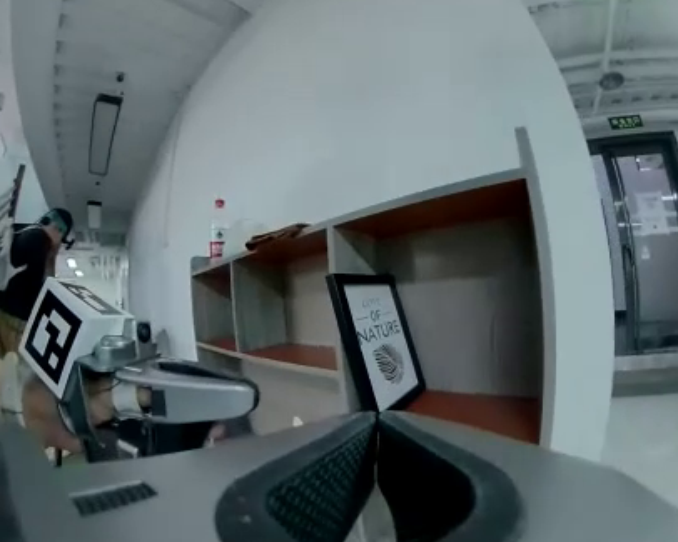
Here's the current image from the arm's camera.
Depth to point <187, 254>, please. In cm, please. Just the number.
120.7
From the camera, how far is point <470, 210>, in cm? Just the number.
29.9
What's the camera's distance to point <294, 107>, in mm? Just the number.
675
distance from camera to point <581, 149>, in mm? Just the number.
241
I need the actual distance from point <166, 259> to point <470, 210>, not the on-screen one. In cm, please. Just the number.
181.0
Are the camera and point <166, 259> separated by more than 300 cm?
No
